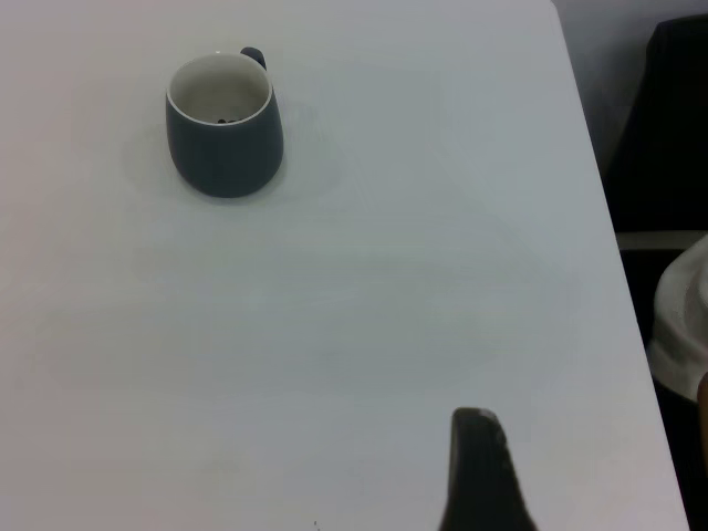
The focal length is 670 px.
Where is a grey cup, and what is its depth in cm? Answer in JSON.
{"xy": [225, 129], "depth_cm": 49.6}
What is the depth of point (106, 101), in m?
0.599
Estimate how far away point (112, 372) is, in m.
0.476
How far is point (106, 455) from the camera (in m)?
0.448
